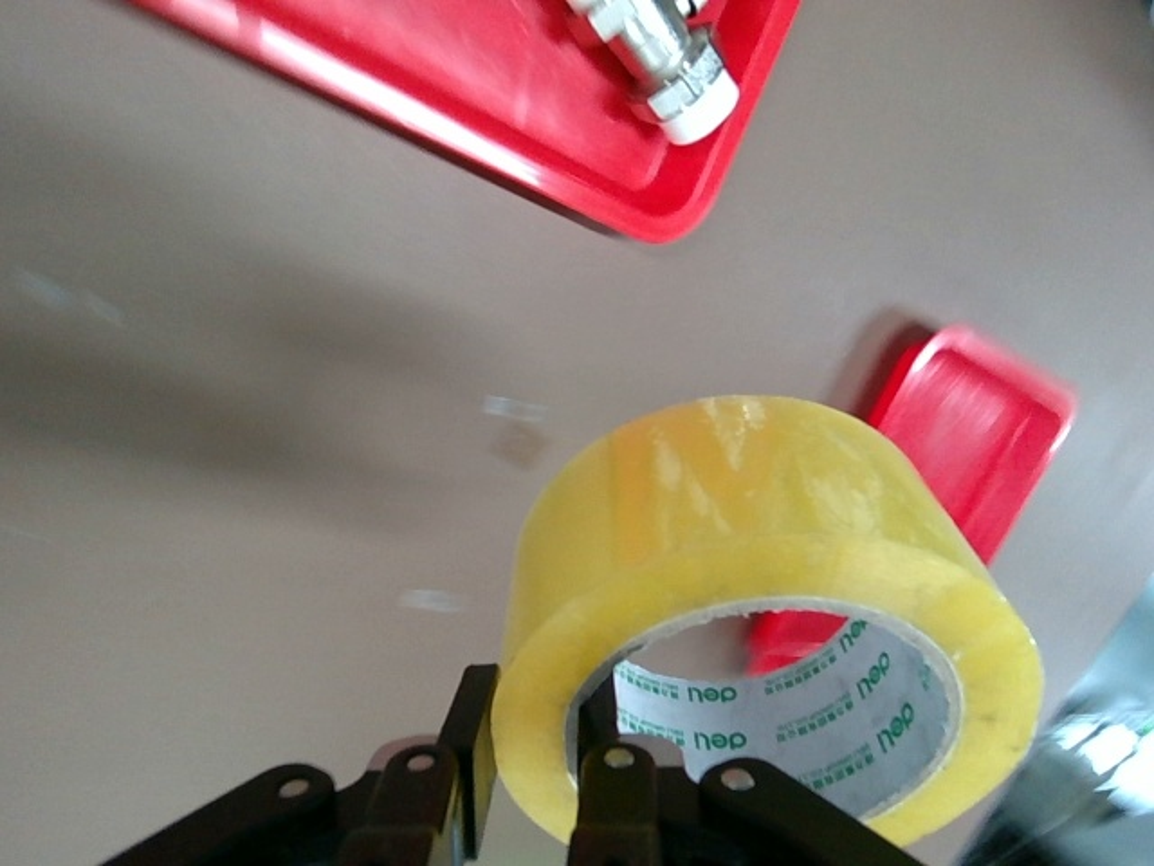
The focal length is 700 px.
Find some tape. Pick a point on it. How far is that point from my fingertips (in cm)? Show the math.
Where the fingertips would meet: pixel (538, 705), depth ≈ 16.4 cm
Tape: pixel (723, 506), depth ≈ 11.9 cm
Ahead = object depth - fingertip depth = 11.9 - 16.4 = -4.5 cm
Right of the fingertips ≈ 3.4 cm
Down from the fingertips ≈ -5.1 cm
Straight-line distance = sqrt(ahead^2 + right^2 + down^2) = sqrt((-4.5)^2 + 3.4^2 + (-5.1)^2) = 7.6 cm
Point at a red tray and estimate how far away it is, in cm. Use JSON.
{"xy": [491, 82], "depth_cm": 32.8}
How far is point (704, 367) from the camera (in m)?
0.456
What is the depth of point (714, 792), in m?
0.107
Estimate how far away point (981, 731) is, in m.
0.137
